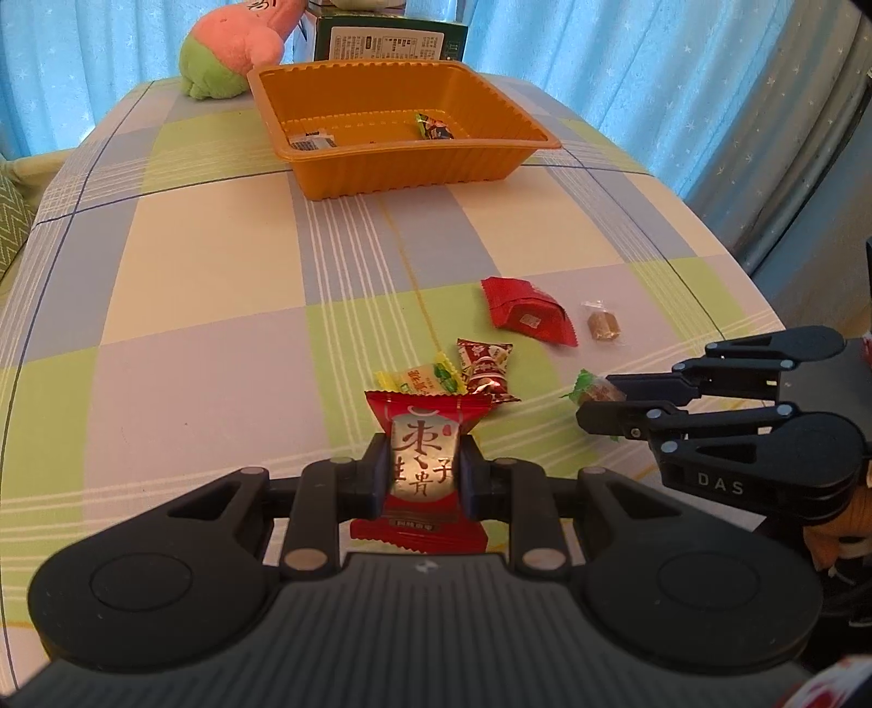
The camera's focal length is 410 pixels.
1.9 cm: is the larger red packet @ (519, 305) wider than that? yes
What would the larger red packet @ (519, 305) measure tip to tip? 6.0 cm
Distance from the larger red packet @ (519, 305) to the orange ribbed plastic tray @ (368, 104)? 32.8 cm
